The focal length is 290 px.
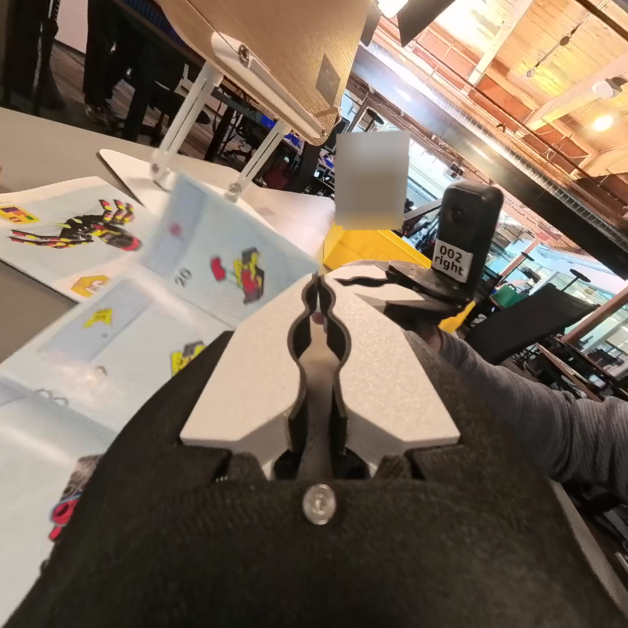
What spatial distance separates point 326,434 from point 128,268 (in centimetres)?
18.1

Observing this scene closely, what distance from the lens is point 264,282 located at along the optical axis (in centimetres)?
16.9

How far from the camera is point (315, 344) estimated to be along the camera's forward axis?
0.291m

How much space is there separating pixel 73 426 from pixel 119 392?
21mm

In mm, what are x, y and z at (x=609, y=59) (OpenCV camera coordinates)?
(3370, -2907, 3124)

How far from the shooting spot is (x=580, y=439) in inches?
13.43

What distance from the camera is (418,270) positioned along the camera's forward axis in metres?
0.273

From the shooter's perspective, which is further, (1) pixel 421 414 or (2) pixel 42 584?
(1) pixel 421 414

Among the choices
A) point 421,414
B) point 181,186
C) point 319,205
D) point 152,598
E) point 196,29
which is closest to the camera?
point 152,598

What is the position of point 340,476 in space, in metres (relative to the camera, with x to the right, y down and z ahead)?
(0.017, 0.100, 0.184)

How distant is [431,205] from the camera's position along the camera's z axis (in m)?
1.312

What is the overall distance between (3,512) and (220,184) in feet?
1.757

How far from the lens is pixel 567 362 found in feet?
12.951

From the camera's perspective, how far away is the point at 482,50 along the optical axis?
4.379 meters

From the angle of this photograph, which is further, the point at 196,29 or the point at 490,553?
the point at 196,29

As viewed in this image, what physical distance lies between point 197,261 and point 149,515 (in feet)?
0.474

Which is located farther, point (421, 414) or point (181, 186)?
point (181, 186)

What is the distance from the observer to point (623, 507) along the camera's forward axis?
7.109 ft

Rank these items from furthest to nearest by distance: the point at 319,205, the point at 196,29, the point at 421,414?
the point at 319,205
the point at 196,29
the point at 421,414

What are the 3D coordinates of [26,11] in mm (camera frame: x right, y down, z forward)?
(-1724, -1828, 1757)

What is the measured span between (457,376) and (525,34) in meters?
5.749

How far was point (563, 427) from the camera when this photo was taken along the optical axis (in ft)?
1.139
